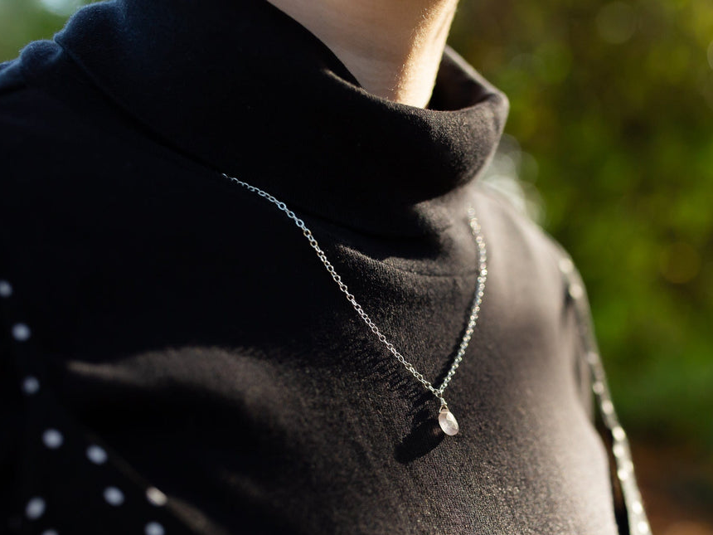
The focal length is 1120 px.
Depth to the silver chain necklace at pixel column 380, row 336, please.
(a) 179 millimeters
(b) 89 millimeters
(c) 362 millimeters
(d) 732 millimeters
Answer:
(c) 362 millimeters
Tell me the distance from the camera to point column 30, row 212.
(a) 302 millimeters
(b) 155 millimeters
Answer:
(a) 302 millimeters
Find the depth of point column 283, row 84.
(a) 338 millimeters
(b) 161 millimeters
Answer:
(a) 338 millimeters
Determine whether point column 332, row 458 is positioned at a distance of less than 100 millimeters from the camera.
(a) Yes
(b) No
Answer:
(b) No
Depth estimate for point column 176, row 212, please.
(a) 71 millimeters
(b) 324 millimeters
(c) 152 millimeters
(d) 690 millimeters
Answer:
(b) 324 millimeters
how far between the silver chain necklace at pixel column 380, row 336 and point column 176, row 212
(a) 45 millimeters
(b) 75 millimeters
(c) 26 millimeters
Answer:
(b) 75 millimeters
dist point column 283, row 84 to point column 332, row 458?
(a) 170 millimeters
(b) 114 millimeters
(c) 77 millimeters
Answer:
(b) 114 millimeters
